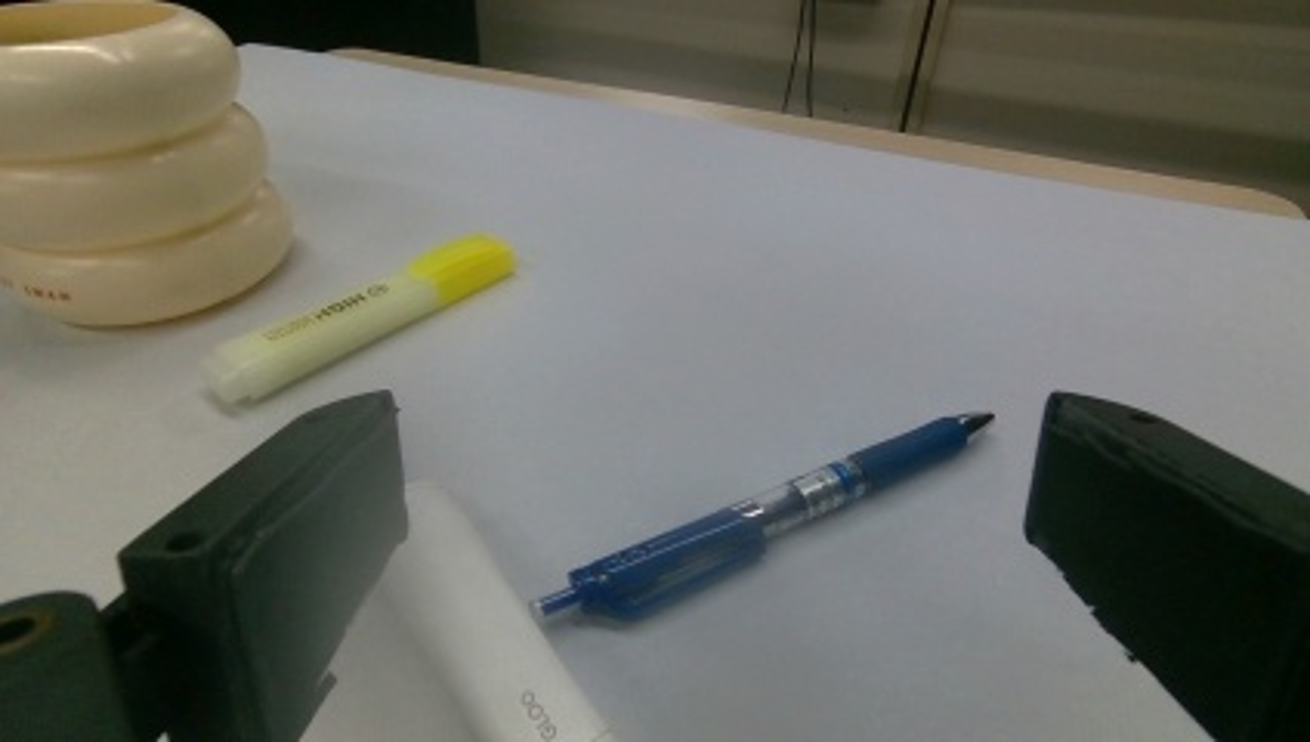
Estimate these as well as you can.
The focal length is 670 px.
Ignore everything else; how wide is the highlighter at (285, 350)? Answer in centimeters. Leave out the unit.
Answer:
2.0
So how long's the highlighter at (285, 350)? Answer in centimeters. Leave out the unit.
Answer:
12.2
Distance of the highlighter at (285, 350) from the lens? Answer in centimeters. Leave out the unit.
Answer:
22.5
